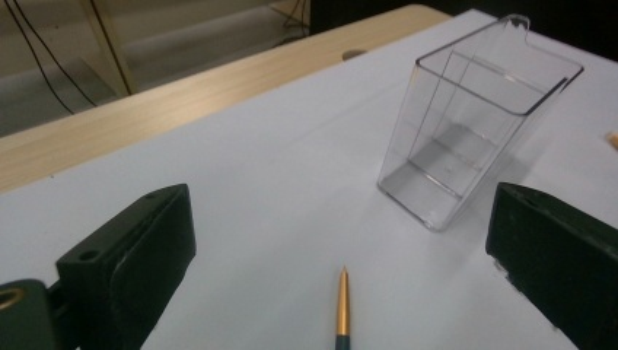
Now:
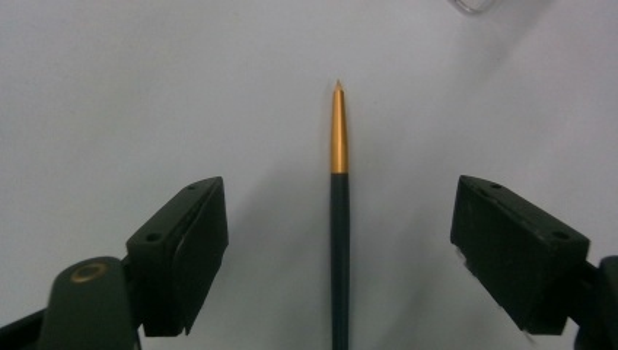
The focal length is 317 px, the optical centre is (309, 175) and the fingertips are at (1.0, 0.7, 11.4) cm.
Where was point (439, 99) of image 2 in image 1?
[420, 287]
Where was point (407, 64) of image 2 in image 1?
[394, 260]
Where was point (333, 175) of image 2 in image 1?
[337, 337]
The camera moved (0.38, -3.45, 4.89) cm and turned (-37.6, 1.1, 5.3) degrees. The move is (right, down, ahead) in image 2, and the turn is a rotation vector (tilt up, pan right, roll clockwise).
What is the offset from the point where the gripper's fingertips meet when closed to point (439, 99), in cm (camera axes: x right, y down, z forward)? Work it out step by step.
Same point in image 1: (420, 287)
Lens distortion: small
Corrected for the turn = (420, 287) rotated by (37.6, -1.1, -5.3) degrees = (413, 61)
Disparity in y = 61 - 99 = -38 px
Pixels from centre = 61 - 175 = -114 px
Depth = (focal length * move down - pixels from centre * move ahead) / disparity = (317 * (-3.45) - (-114) * 4.89) / (-38) = (-1093.65 - (-557.46)) / (-38) = -536.19 / (-38) = 14.1 cm
Right of the camera = (x - centre x) * depth / focal length = (439 - 309) * 14.1 / 317 = 5.8 cm
Down from the camera = (y - centre y) * depth / focal length = (99 - 175) * 14.1 / 317 = -3.4 cm
Offset = (right, down, depth) - fingertips = (5.8, -3.4, 14.1) - (1.0, 0.7, 11.4) = (4.8, -4.1, 2.7) cm
Would the fingertips close on that exact spot? no
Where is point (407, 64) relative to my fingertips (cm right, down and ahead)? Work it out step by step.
Same point in image 1: (394, 260)
Lens distortion: small
Corrected for the turn = (394, 260) rotated by (37.6, -1.1, -5.3) degrees = (389, 35)
Disparity in y = 35 - 64 = -29 px
Pixels from centre = 35 - 175 = -140 px
Depth = (focal length * move down - pixels from centre * move ahead) / disparity = (317 * (-3.45) - (-140) * 4.89) / (-29) = (-1093.65 - (-684.6)) / (-29) = -409.05 / (-29) = 14.1 cm
Right of the camera = (x - centre x) * depth / focal length = (407 - 309) * 14.1 / 317 = 4.4 cm
Down from the camera = (y - centre y) * depth / focal length = (64 - 175) * 14.1 / 317 = -4.9 cm
Offset = (right, down, depth) - fingertips = (4.4, -4.9, 14.1) - (1.0, 0.7, 11.4) = (3.4, -5.6, 2.7) cm
Would the fingertips close on that exact spot? no
